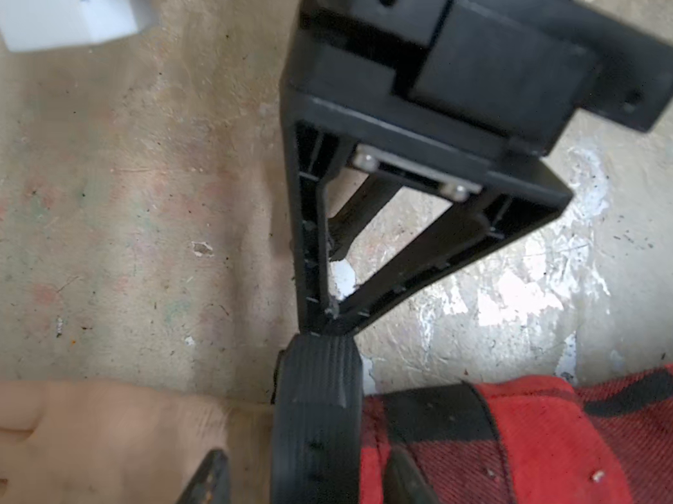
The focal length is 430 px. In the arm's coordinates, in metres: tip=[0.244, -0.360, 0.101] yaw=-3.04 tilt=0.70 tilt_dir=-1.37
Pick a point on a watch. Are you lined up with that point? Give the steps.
Watch: pixel (315, 454)
Where the gripper would land, going straight down: (314, 461)
Offset right in the picture ≈ 0.001 m
Offset up in the picture ≈ 0.001 m
Picture right, in the arm's axes = (cos(yaw), sin(yaw)) = (cos(-3.04), sin(-3.04)) = (-0.995, -0.101)
Picture up, in the arm's axes = (-sin(yaw), cos(yaw)) = (0.101, -0.995)
Move = offset right × picture right + offset up × picture up = 0.001 × (-0.995, -0.101) + 0.001 × (0.101, -0.995) = (-0.001, -0.001) m
Target = tip + move = (0.244, -0.360) + (-0.001, -0.001) = (0.243, -0.361) m
Distance to move = √((-0.001)² + (-0.001)²) = 0.001 m
Lined up (within 0.02 m)? 0.001 < 0.02, so yes
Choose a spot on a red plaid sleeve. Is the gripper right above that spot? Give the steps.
Red plaid sleeve: pixel (633, 486)
Where the gripper would land, going straight down: (314, 461)
Offset right in the picture ≈ 0.092 m
Offset up in the picture ≈ -0.013 m
Picture right, in the arm's axes = (cos(yaw), sin(yaw)) = (cos(-3.04), sin(-3.04)) = (-0.995, -0.101)
Picture up, in the arm's axes = (-sin(yaw), cos(yaw)) = (0.101, -0.995)
Move = offset right × picture right + offset up × picture up = 0.092 × (-0.995, -0.101) + (-0.013) × (0.101, -0.995) = (-0.093, 0.004) m
Target = tip + move = (0.244, -0.360) + (-0.093, 0.004) = (0.151, -0.356) m
Distance to move = √((-0.093)² + 0.004²) = 0.093 m
Lined up (within 0.02 m)? 0.093 ≥ 0.02, so no
